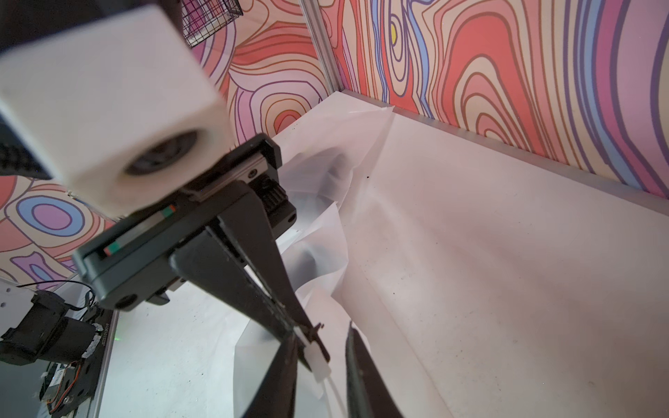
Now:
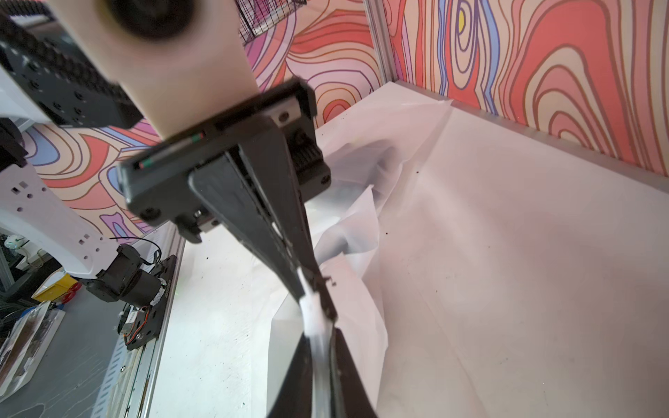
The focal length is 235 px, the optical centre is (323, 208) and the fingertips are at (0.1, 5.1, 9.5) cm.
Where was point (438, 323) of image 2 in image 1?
[398, 325]
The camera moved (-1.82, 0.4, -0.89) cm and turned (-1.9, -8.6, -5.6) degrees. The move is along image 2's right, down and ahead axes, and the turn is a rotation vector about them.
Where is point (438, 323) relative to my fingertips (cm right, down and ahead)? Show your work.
Same point in image 1: (398, 325)
Lens distortion: small, but non-square pixels can throw off triangulation
Depth by eye: about 26.3 cm
Right of the camera: about 12.9 cm
Down from the camera: about 12.0 cm
Offset = (right, down, depth) - fingertips = (12.9, 12.0, 26.3) - (0.1, 5.1, 9.5) = (12.8, 6.9, 16.8) cm
If I closed now, would that point be between the fingertips? no
